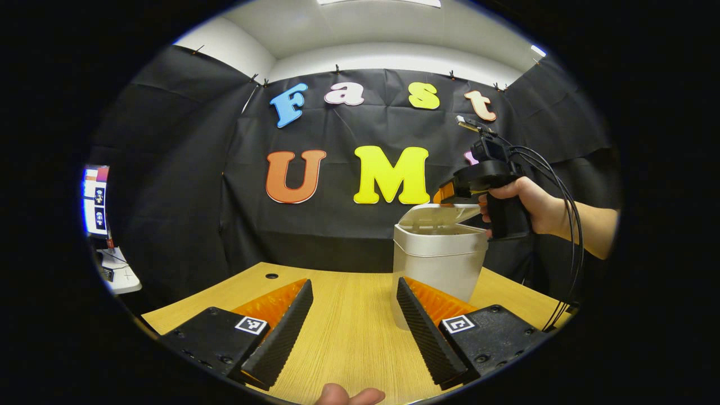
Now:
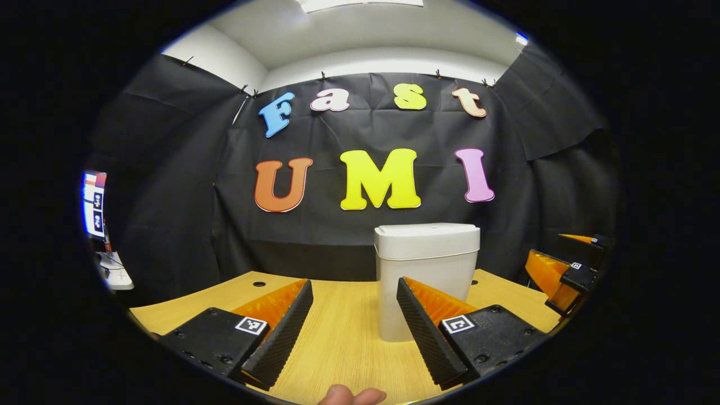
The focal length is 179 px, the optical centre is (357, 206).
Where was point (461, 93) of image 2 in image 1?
[473, 96]
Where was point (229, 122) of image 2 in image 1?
[238, 111]
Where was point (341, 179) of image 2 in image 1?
[354, 173]
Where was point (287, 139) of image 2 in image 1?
[300, 130]
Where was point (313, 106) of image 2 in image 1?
[327, 98]
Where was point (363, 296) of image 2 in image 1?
[377, 287]
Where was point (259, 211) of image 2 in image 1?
[271, 202]
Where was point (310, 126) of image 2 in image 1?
[324, 118]
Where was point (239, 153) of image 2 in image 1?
[250, 143]
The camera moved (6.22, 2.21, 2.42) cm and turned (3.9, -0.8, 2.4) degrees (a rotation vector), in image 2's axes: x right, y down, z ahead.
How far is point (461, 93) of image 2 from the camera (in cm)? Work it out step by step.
Same point in image 1: (473, 96)
Lens distortion: too large to triangulate
Depth ≈ 72.4 cm
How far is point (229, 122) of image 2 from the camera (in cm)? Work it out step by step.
Same point in image 1: (238, 111)
Lens distortion: too large to triangulate
Depth ≈ 74.5 cm
